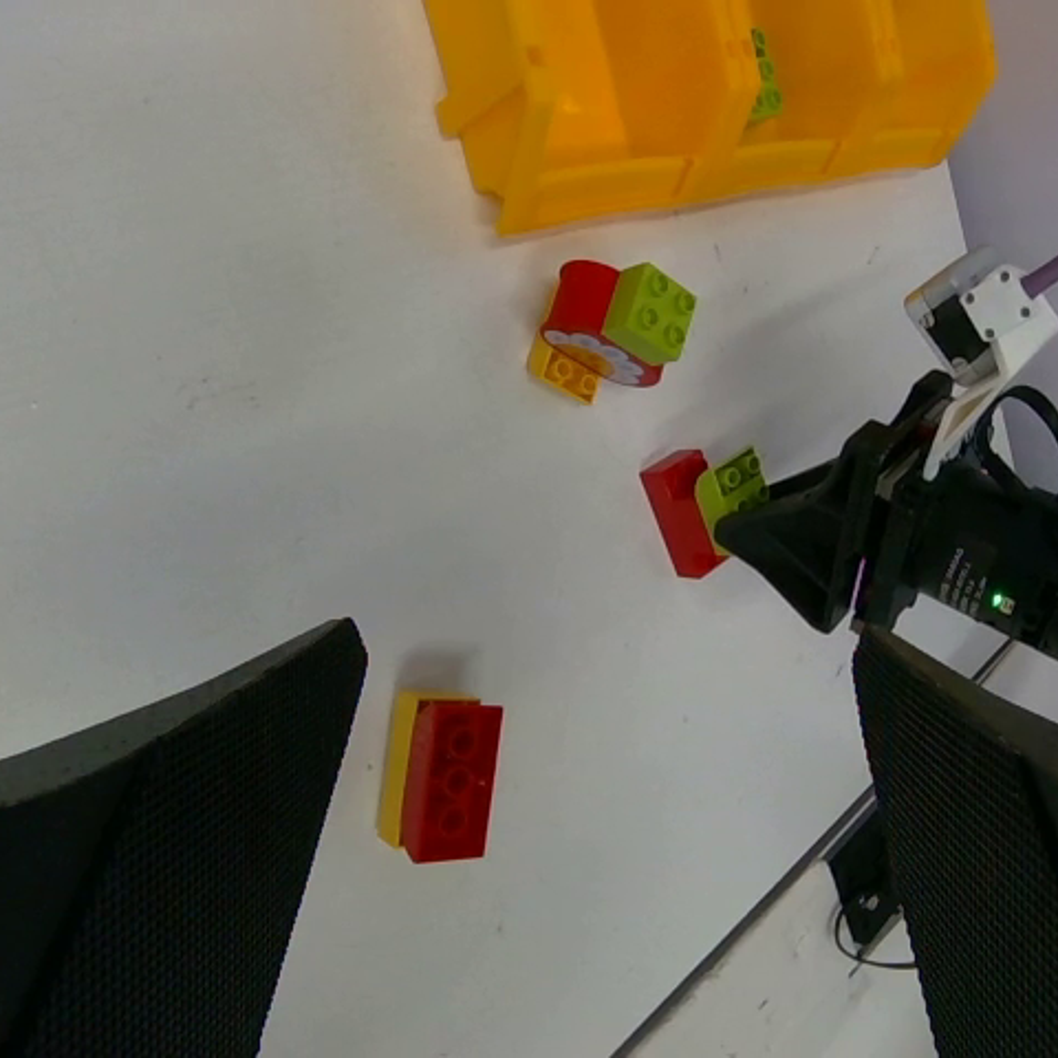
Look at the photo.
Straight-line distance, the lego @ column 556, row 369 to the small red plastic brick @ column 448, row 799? roughly 7.9 in
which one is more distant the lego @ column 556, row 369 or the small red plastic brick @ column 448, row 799 the lego
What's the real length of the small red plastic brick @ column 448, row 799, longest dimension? roughly 2.6 in
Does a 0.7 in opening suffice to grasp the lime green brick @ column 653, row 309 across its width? no
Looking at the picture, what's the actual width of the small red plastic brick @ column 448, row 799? roughly 1.4 in
